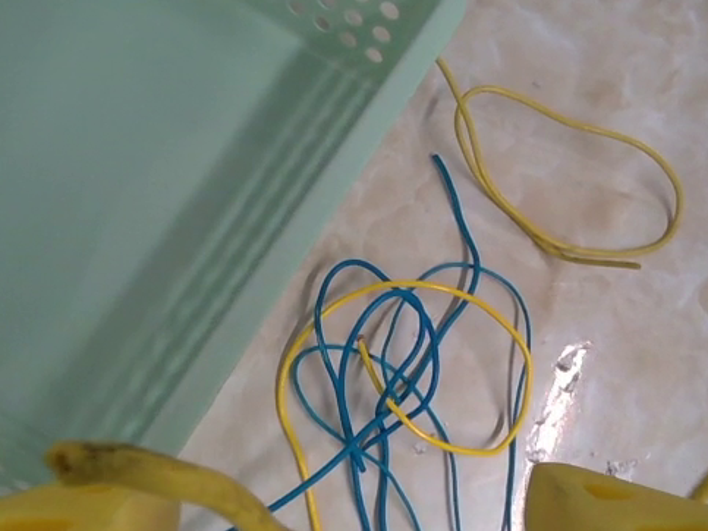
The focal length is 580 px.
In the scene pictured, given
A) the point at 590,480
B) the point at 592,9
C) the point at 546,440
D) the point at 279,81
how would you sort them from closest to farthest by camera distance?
1. the point at 590,480
2. the point at 546,440
3. the point at 279,81
4. the point at 592,9

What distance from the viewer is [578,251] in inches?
11.49

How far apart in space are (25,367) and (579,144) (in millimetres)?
289

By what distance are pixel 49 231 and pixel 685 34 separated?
1.193 ft

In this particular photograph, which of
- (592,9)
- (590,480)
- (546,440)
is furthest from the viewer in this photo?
(592,9)

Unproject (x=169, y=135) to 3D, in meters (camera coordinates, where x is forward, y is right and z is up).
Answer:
(0.273, -0.087, 0.061)

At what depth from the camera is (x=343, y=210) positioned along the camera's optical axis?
0.919 feet

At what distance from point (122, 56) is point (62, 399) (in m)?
0.16

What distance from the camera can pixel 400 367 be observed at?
254mm

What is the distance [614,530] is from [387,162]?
0.24 metres

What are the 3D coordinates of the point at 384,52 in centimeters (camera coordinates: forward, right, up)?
(27.2, 1.4, 10.0)

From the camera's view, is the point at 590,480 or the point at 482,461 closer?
the point at 590,480

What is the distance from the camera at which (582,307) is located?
28.6 centimetres

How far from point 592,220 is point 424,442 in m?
0.14

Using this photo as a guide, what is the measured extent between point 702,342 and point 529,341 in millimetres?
95

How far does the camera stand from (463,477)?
256mm

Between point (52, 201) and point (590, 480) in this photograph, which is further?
point (52, 201)

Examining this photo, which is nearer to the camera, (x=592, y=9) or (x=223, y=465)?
(x=223, y=465)

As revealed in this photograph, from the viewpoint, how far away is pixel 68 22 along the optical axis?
279 mm

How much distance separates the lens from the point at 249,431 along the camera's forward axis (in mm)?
247

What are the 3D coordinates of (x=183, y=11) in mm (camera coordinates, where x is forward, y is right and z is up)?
(290, -86, 128)

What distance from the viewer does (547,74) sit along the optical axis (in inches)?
12.58

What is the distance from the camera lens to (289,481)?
244 mm
